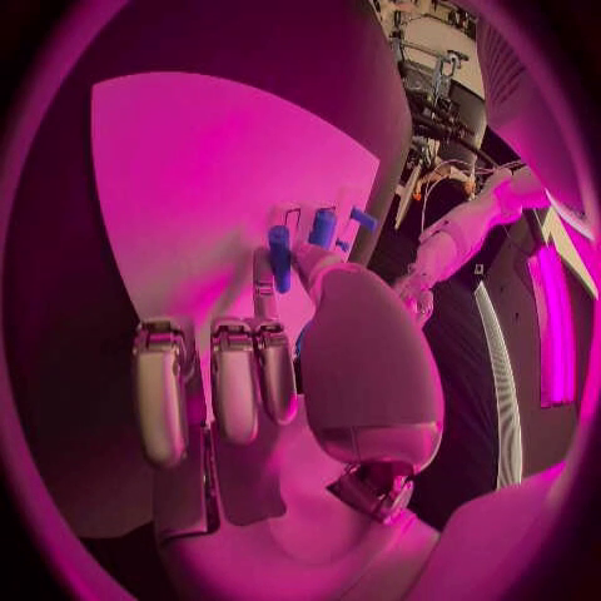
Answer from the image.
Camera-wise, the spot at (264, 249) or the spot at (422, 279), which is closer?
The spot at (264, 249).
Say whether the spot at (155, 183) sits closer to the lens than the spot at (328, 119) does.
Yes.
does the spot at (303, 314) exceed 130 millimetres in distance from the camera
Yes.
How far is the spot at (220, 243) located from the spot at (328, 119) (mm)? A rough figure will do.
129 millimetres.
